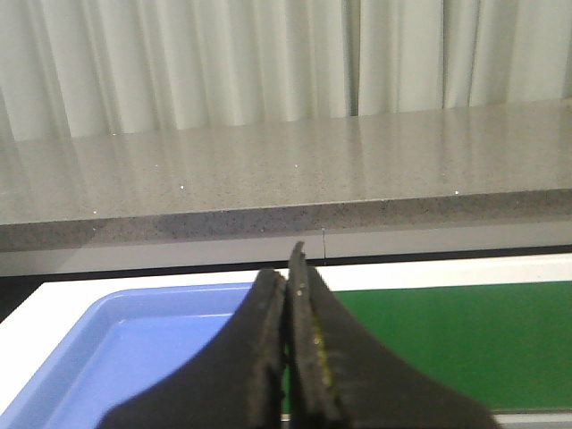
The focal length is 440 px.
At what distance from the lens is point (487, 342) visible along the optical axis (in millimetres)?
351

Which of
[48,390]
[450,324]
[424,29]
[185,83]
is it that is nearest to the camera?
[450,324]

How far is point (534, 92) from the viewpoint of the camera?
3.703 ft

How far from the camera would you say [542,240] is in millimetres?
595

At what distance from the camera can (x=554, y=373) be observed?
31.4 centimetres

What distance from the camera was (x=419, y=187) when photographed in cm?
62.3

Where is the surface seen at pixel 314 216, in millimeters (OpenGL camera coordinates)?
(37, -30, -597)

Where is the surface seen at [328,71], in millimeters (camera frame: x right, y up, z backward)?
(106, 313, -1119)

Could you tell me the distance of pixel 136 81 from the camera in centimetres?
114.5

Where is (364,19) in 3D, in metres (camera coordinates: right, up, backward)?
(0.189, 0.427, -1.073)

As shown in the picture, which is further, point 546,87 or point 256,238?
point 546,87

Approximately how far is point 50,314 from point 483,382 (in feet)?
1.649

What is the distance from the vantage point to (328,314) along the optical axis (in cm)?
8.7

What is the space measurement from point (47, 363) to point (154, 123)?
0.857 meters

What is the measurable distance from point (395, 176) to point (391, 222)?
0.105m

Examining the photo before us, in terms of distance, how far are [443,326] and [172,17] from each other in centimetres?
99.0

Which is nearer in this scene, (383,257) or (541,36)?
(383,257)

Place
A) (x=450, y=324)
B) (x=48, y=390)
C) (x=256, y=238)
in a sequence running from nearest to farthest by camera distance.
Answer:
1. (x=450, y=324)
2. (x=48, y=390)
3. (x=256, y=238)

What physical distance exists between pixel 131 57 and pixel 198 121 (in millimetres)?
225

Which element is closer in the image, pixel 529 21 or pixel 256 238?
pixel 256 238

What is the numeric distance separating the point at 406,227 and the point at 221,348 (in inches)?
21.65

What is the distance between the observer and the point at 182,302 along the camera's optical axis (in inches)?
20.63

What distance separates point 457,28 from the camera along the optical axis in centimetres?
106.8
